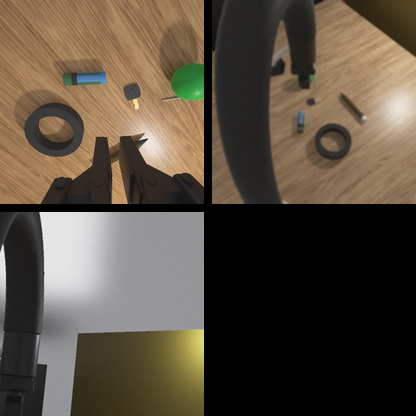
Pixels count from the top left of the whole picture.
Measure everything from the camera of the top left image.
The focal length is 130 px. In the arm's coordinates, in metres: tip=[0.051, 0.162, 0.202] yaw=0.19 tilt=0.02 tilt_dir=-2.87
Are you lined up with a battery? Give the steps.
Battery: at (84, 78)
Going straight down, the gripper lands at: (104, 88)
Offset right in the image ≈ -0.033 m
Offset up in the image ≈ 0.024 m
Image right, in the arm's axes = (cos(yaw), sin(yaw)) = (cos(0.19), sin(0.19)) = (0.982, 0.189)
Image up, in the arm's axes = (-sin(yaw), cos(yaw)) = (-0.189, 0.982)
Move = offset right × image right + offset up × image up = -0.033 × (0.982, 0.189) + 0.024 × (-0.189, 0.982) = (-0.037, 0.017) m
Goal = tip + move = (0.051, 0.162) + (-0.037, 0.017) = (0.014, 0.179) m
Distance to move = √((-0.037)² + 0.017²) = 0.041 m
Lined up (within 0.02 m)? 0.041 ≥ 0.02, so no
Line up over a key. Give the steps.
Key: at (132, 94)
Going straight down, the gripper lands at: (104, 88)
Offset right in the image ≈ 0.051 m
Offset up in the image ≈ -0.011 m
Image right, in the arm's axes = (cos(yaw), sin(yaw)) = (cos(0.19), sin(0.19)) = (0.982, 0.189)
Image up, in the arm's axes = (-sin(yaw), cos(yaw)) = (-0.189, 0.982)
Move = offset right × image right + offset up × image up = 0.051 × (0.982, 0.189) + (-0.011) × (-0.189, 0.982) = (0.052, -0.001) m
Goal = tip + move = (0.051, 0.162) + (0.052, -0.001) = (0.103, 0.161) m
Distance to move = √(0.052² + (-0.001)²) = 0.052 m
Lined up before moving (within 0.02 m)? 0.052 ≥ 0.02, so no
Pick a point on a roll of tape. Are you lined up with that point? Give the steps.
Roll of tape: at (47, 144)
Going straight down, the gripper lands at: (104, 88)
Offset right in the image ≈ -0.117 m
Offset up in the image ≈ -0.112 m
Image right, in the arm's axes = (cos(yaw), sin(yaw)) = (cos(0.19), sin(0.19)) = (0.982, 0.189)
Image up, in the arm's axes = (-sin(yaw), cos(yaw)) = (-0.189, 0.982)
Move = offset right × image right + offset up × image up = -0.117 × (0.982, 0.189) + (-0.112) × (-0.189, 0.982) = (-0.094, -0.132) m
Goal = tip + move = (0.051, 0.162) + (-0.094, -0.132) = (-0.043, 0.030) m
Distance to move = √((-0.094)² + (-0.132)²) = 0.162 m
Lined up (within 0.02 m)? 0.162 ≥ 0.02, so no
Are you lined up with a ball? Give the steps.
Ball: at (193, 81)
Going straight down, the gripper lands at: (104, 88)
Offset right in the image ≈ 0.120 m
Offset up in the image ≈ 0.021 m
Image right, in the arm's axes = (cos(yaw), sin(yaw)) = (cos(0.19), sin(0.19)) = (0.982, 0.189)
Image up, in the arm's axes = (-sin(yaw), cos(yaw)) = (-0.189, 0.982)
Move = offset right × image right + offset up × image up = 0.120 × (0.982, 0.189) + 0.021 × (-0.189, 0.982) = (0.114, 0.043) m
Goal = tip + move = (0.051, 0.162) + (0.114, 0.043) = (0.165, 0.205) m
Distance to move = √(0.114² + 0.043²) = 0.122 m
Lined up (within 0.02 m)? 0.122 ≥ 0.02, so no
